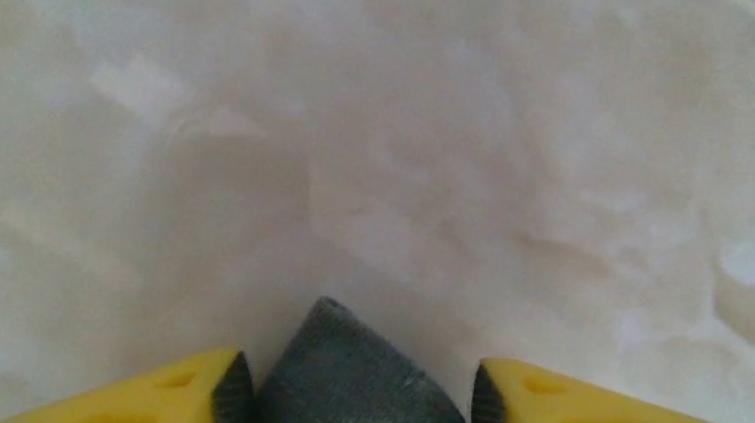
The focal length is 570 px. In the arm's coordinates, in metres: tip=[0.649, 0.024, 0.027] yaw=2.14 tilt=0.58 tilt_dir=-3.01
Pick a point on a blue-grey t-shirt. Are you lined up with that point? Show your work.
Blue-grey t-shirt: at (350, 417)
Spot straight below the gripper: (359, 384)
Error right in the image ≈ -0.005 m
Error up in the image ≈ -0.002 m
Image right, in the arm's axes = (cos(yaw), sin(yaw)) = (cos(2.14), sin(2.14)) = (-0.539, 0.842)
Image up, in the arm's axes = (-sin(yaw), cos(yaw)) = (-0.842, -0.539)
Move = error right · image right + error up · image up = -0.005 · (-0.539, 0.842) + (-0.002) · (-0.842, -0.539) = (0.004, -0.003) m
Target = tip + move = (0.649, 0.024) + (0.004, -0.003) = (0.653, 0.021) m
Distance to move = √(0.004² + (-0.003)²) = 0.005 m
Lined up (within 0.02 m)? 0.005 < 0.02, so yes
